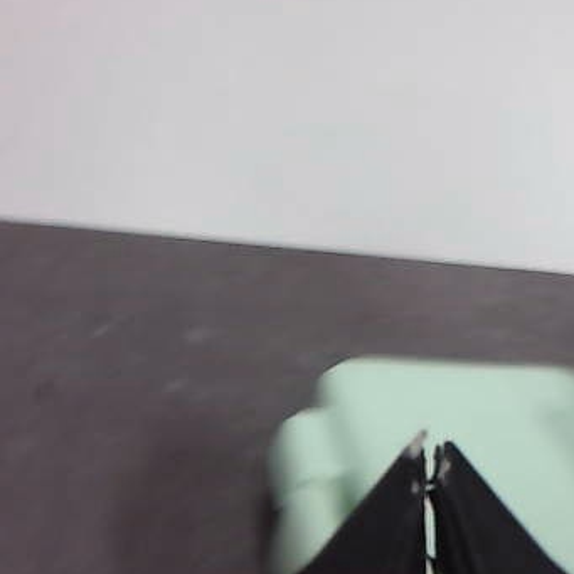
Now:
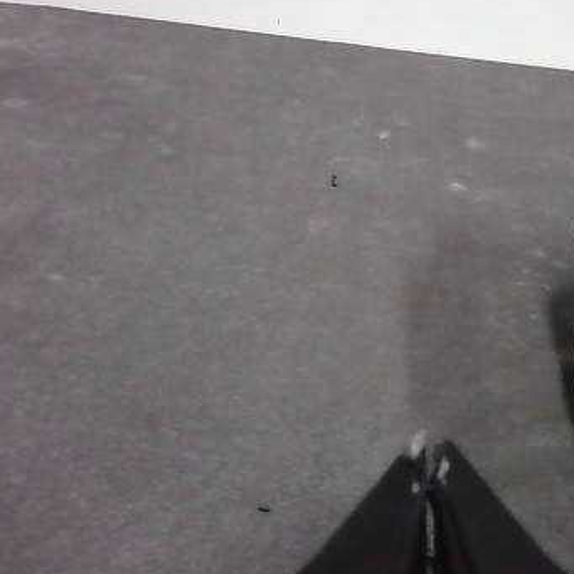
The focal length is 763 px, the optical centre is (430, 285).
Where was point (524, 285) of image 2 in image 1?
[233, 493]
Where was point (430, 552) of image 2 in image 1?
on the gripper
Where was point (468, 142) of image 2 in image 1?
[189, 334]
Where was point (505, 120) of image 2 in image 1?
[228, 307]
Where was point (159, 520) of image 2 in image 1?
out of view
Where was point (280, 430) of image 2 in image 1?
out of view
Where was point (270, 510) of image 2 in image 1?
out of view
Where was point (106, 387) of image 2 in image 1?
out of view
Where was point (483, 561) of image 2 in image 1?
on the gripper
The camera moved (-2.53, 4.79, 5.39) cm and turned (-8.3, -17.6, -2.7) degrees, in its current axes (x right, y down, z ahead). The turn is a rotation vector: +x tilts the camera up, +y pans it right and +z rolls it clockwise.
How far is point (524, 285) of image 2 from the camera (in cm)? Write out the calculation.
Match in image 1: (233, 493)
Lens distortion: small
Corrected for the turn = (233, 493) rotated by (8.3, 17.6, 2.7) degrees = (468, 369)
Disparity in y = 369 - 285 = 84 px
Pixels from centre = 369 - 285 = 84 px
Depth = (focal length × move down - pixels from centre × move ahead) / disparity = (763 × 4.79 - 84 × 5.39) / 84 = (3654.77 - 452.76) / 84 = 3202.01 / 84 = 38.1 cm
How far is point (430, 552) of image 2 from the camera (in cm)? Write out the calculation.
Match in image 1: it moves with the camera, so can't triangulate
Depth ≈ 11.1 cm
